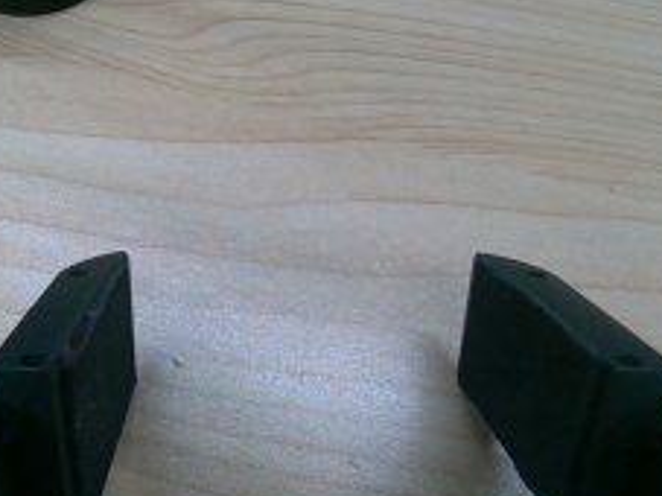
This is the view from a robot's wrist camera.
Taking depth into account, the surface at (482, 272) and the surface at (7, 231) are 9 cm apart.
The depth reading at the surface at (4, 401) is 6 cm.
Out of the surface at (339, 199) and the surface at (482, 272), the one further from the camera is the surface at (339, 199).
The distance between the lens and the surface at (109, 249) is 12 cm.
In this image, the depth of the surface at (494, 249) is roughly 13 cm.
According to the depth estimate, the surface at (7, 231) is 11 cm from the camera.
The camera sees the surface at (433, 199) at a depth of 13 cm.
